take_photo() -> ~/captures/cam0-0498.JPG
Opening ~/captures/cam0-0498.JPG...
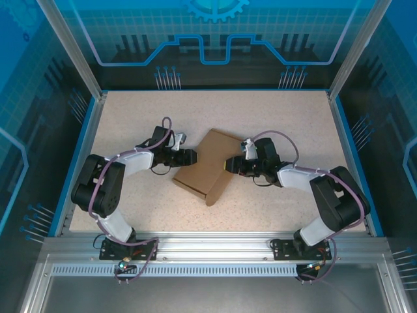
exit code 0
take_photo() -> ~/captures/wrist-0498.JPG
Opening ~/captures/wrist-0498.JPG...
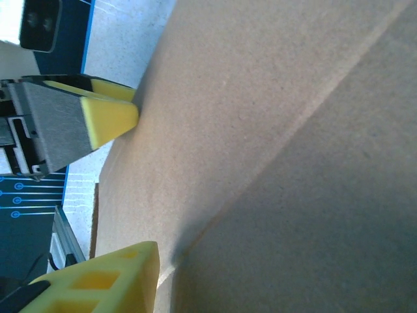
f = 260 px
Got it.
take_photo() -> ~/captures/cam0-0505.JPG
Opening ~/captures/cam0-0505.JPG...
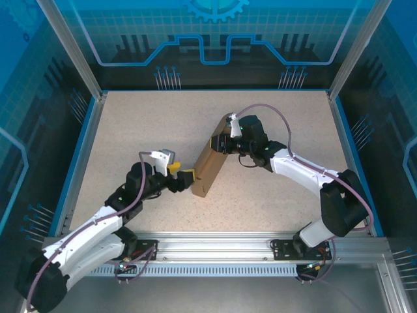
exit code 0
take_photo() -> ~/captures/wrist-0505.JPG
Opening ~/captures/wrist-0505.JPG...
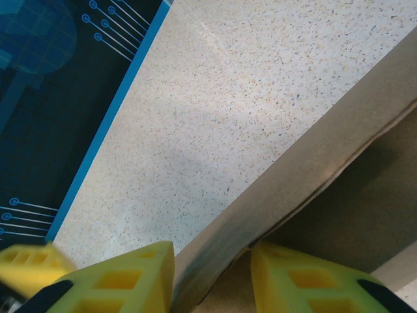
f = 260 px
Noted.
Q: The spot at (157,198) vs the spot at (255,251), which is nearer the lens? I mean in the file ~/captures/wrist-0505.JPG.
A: spot at (255,251)
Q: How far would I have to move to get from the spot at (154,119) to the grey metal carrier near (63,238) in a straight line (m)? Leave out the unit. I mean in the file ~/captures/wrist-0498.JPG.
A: 0.552
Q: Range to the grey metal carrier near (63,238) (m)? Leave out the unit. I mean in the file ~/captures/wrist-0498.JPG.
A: 0.575
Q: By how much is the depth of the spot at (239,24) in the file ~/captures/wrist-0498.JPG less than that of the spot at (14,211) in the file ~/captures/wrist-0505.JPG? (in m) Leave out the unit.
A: 0.476
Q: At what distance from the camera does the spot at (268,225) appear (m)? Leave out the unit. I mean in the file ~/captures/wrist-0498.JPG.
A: 0.072
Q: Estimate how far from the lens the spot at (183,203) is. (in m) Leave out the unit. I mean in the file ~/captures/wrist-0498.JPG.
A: 0.114
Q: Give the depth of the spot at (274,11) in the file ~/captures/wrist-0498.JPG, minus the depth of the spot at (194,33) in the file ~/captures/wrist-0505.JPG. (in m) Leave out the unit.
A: -0.420
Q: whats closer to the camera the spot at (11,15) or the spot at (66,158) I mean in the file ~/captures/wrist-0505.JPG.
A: spot at (11,15)
